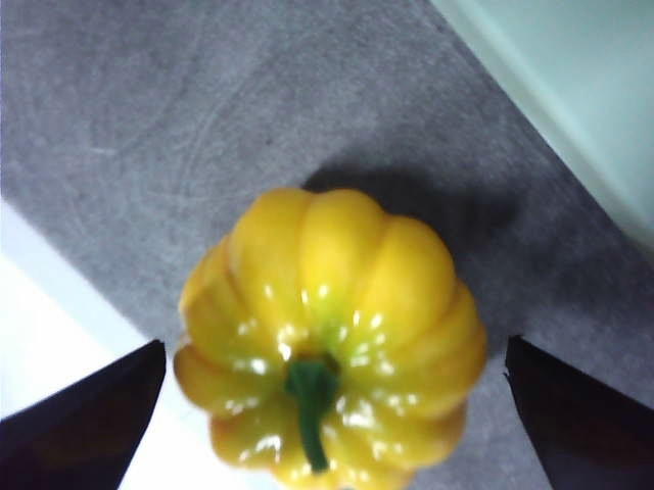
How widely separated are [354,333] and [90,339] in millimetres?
125

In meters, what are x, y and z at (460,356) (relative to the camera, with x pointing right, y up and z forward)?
(0.028, -0.025, 0.104)

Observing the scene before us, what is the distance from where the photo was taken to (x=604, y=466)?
3.32 inches

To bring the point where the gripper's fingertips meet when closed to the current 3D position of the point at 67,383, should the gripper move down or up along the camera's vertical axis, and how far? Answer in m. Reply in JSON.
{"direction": "down", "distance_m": 0.026}

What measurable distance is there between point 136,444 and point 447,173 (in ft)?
0.364

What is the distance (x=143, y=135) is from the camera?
5.97 inches

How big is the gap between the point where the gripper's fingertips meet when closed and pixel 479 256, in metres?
0.056

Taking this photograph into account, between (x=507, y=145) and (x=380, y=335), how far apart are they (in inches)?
2.84

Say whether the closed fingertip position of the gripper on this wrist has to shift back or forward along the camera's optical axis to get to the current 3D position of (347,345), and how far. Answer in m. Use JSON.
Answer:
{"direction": "back", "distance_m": 0.021}

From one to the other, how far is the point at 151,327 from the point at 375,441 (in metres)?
0.104

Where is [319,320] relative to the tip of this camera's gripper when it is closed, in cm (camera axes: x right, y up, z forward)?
(-0.4, 1.3, -2.2)

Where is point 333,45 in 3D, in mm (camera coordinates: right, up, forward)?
(0, 58, 135)

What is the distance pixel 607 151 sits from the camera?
0.082 meters

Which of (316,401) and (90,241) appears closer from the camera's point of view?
(316,401)

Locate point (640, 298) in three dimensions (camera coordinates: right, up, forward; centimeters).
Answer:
(9.3, -1.7, 14.1)

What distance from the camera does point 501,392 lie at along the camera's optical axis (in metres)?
0.157

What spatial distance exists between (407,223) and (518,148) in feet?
0.157

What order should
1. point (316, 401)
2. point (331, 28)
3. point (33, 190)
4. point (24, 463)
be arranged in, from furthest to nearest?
point (33, 190) → point (331, 28) → point (316, 401) → point (24, 463)

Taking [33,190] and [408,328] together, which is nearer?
[408,328]

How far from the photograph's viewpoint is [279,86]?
0.140 metres

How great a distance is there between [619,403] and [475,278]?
65 millimetres

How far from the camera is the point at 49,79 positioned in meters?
0.152

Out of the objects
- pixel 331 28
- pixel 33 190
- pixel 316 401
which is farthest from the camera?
pixel 33 190

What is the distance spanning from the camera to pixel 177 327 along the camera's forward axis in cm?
17.0

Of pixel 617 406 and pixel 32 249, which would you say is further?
pixel 32 249

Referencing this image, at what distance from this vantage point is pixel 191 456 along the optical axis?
0.610ft

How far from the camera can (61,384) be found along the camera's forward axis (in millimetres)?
186
